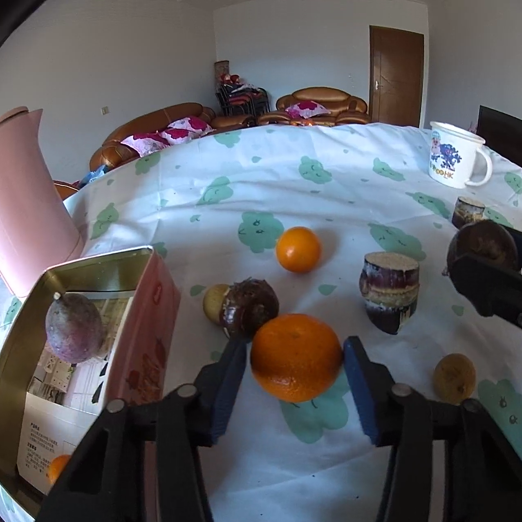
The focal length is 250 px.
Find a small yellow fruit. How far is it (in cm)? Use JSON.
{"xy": [212, 302], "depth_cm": 15.2}
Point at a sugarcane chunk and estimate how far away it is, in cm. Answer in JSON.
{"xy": [391, 292], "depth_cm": 13.9}
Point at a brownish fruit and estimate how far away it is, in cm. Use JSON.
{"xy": [454, 376], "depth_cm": 10.6}
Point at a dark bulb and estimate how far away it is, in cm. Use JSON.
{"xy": [249, 309], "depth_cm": 13.5}
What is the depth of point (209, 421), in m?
0.07
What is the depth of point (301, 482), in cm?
9.1
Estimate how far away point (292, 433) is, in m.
0.11
